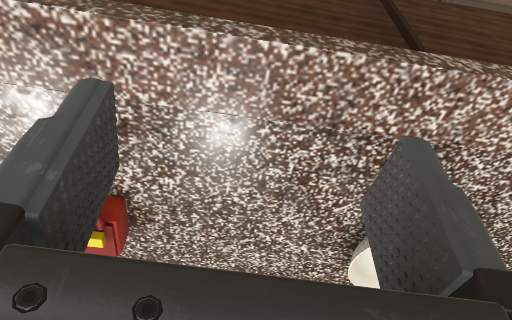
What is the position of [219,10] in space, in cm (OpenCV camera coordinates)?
(-9.0, -36.7, 90.3)

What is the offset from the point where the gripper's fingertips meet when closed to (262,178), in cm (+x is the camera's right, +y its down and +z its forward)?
(1.1, 3.1, 42.9)

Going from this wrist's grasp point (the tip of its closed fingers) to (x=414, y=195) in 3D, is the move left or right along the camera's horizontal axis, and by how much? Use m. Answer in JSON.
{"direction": "right", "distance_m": 0.049}

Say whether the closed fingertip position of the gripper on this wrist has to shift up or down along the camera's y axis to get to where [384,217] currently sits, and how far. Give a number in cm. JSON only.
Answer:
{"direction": "down", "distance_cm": 2.3}

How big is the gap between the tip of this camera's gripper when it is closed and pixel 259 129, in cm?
36.6

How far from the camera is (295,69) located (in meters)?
0.394

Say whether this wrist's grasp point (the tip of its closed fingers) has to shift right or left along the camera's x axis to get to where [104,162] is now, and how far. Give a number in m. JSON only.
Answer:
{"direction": "left", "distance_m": 0.046}

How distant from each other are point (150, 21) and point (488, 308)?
36.5cm

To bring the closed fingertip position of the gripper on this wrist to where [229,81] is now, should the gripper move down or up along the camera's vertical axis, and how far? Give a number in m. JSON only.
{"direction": "up", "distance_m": 0.084}

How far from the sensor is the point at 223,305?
62 millimetres

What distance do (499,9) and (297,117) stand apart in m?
1.247

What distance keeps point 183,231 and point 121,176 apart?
159 millimetres

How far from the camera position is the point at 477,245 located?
0.305 feet

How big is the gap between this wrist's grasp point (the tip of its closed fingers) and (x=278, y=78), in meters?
0.285

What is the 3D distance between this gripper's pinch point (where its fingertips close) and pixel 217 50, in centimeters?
27.5

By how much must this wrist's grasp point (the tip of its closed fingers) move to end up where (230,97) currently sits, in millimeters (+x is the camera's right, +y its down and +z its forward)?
(-28, -68, 288)

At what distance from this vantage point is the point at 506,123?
1.440ft

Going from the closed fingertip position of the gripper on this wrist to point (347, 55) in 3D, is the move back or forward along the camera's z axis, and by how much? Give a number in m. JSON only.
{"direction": "forward", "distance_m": 0.251}

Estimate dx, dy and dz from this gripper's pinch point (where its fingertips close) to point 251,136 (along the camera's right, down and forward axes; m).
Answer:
(-0.006, -0.029, 0.373)

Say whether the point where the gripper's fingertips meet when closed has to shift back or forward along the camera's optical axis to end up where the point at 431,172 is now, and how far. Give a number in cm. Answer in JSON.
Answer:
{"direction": "back", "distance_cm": 2.0}
